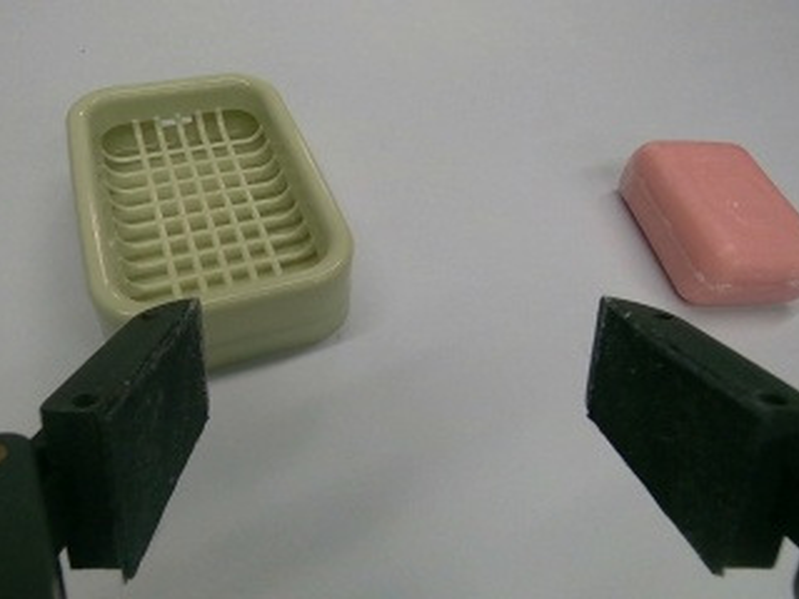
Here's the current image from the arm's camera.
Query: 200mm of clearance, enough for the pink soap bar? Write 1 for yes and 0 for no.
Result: 1
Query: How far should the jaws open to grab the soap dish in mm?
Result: 85
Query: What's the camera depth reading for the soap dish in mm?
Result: 204
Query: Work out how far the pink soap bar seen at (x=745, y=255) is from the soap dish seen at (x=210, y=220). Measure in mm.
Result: 201
